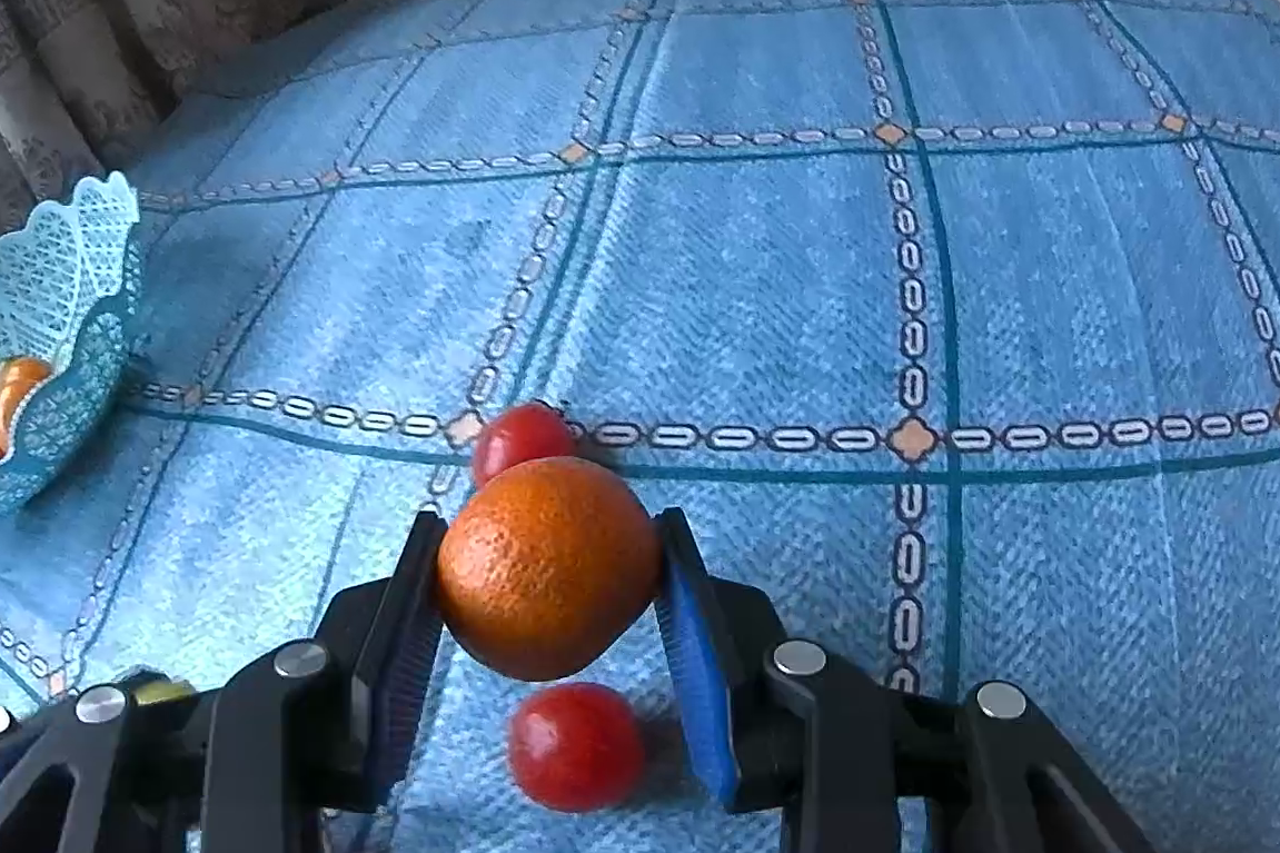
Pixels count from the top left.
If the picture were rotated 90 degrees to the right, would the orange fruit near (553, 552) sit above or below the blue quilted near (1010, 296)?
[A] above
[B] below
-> A
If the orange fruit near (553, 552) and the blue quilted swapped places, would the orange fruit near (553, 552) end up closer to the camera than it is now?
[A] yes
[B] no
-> B
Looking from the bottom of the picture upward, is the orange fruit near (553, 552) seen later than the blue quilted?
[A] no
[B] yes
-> A
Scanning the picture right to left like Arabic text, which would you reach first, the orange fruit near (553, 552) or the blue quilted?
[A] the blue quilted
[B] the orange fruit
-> A
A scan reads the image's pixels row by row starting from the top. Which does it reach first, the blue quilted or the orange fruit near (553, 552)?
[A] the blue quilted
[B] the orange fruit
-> A
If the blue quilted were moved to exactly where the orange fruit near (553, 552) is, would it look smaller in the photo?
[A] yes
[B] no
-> B
